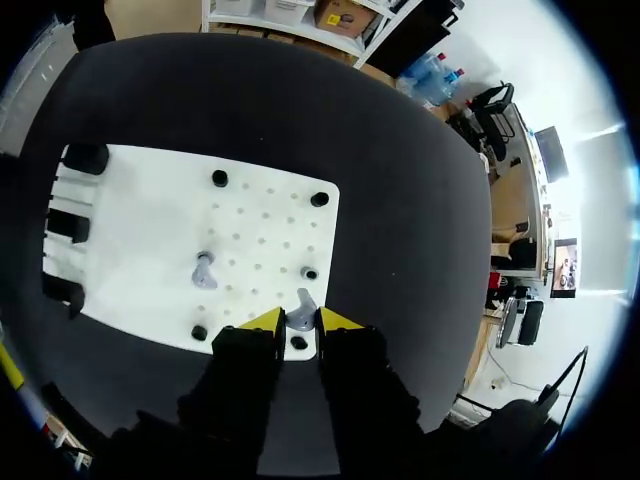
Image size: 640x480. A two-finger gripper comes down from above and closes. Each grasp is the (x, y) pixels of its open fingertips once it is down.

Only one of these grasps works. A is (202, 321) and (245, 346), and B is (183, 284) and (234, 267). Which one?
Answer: B

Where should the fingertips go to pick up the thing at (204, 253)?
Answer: [[184, 277], [227, 260]]

